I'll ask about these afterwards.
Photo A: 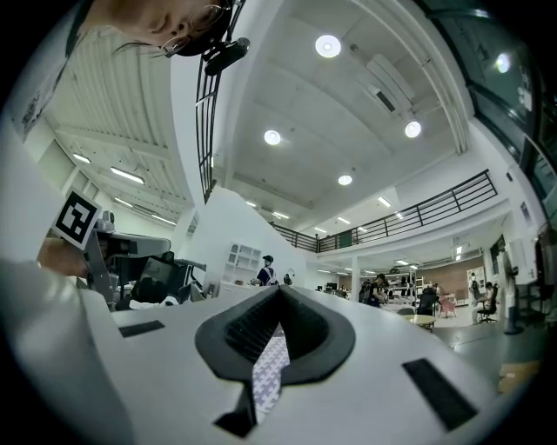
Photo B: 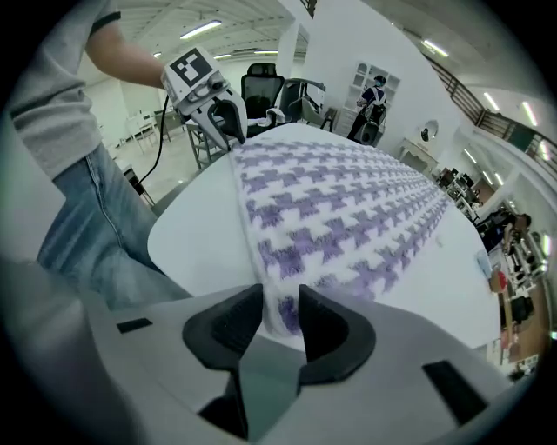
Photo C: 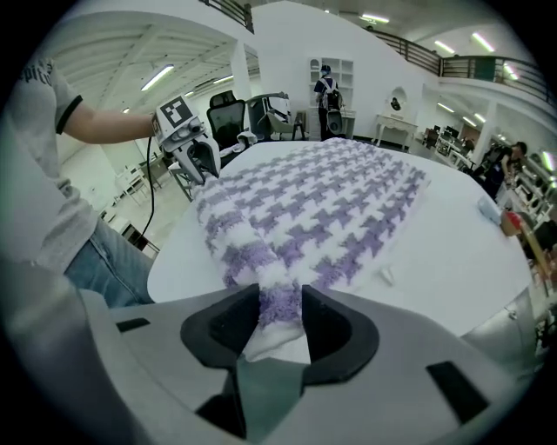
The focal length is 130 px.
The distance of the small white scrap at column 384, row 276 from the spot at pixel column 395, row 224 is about nine centimetres.
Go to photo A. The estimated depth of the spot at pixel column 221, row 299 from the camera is eight centimetres.
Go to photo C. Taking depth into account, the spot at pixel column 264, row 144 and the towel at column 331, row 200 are thirty-nine centimetres apart.
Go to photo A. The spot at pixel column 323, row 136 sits three hundred ninety centimetres from the camera.
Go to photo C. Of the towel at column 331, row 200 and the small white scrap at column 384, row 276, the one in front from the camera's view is the small white scrap.
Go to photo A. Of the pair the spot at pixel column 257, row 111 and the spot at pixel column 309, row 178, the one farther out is the spot at pixel column 309, row 178.
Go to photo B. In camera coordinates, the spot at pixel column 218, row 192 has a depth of seventeen centimetres.
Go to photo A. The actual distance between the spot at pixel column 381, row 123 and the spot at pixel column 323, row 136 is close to one hundred ninety-five centimetres.
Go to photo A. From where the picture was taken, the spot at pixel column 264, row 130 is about four hundred five centimetres away.
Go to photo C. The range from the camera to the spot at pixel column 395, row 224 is seventeen centimetres.
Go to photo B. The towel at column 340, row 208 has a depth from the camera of seventeen centimetres.
